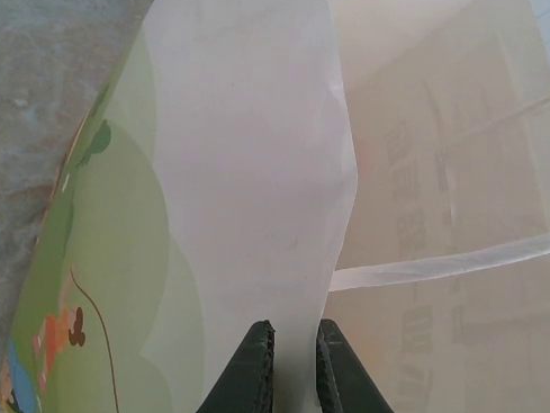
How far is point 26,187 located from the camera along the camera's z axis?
0.292 m

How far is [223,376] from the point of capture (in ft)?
0.232

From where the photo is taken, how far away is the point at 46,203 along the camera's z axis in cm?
29.5

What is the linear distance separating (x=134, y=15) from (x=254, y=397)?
15.37 inches

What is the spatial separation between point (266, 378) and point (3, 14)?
0.350m

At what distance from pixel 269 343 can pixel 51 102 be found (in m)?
0.299

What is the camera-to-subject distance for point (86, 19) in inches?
13.87

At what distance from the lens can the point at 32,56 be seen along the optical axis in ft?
1.043

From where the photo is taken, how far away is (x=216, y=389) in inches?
2.62

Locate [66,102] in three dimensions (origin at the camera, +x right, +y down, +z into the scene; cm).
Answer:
(-15.3, -7.6, 32.4)

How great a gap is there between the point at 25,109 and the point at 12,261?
10.5cm

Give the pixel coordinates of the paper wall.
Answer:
[255, 145]

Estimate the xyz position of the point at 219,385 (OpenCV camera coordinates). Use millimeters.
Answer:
(-8, 27, 68)

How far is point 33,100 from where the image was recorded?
0.310 m

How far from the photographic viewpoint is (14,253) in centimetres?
27.7
